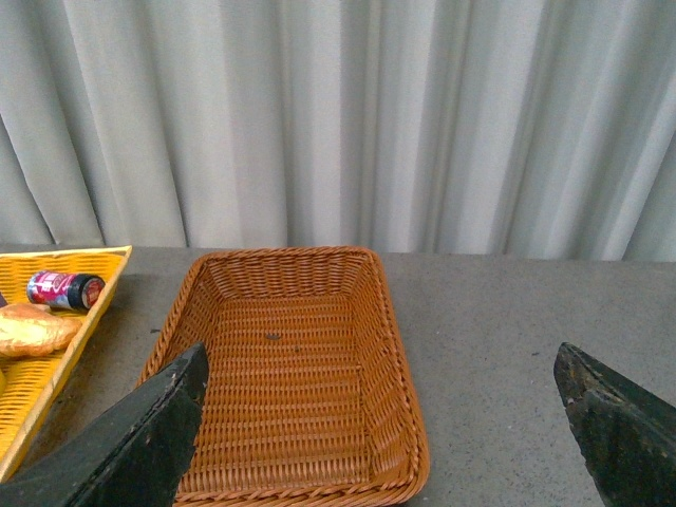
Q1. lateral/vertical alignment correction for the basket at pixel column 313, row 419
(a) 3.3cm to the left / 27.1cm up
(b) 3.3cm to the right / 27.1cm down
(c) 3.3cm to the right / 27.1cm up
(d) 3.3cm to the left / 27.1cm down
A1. d

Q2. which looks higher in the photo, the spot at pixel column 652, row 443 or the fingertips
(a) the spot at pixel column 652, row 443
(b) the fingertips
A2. b

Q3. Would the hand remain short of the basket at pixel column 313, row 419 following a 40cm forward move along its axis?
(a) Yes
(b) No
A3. b

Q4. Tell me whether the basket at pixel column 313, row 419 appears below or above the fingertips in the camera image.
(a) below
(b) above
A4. a

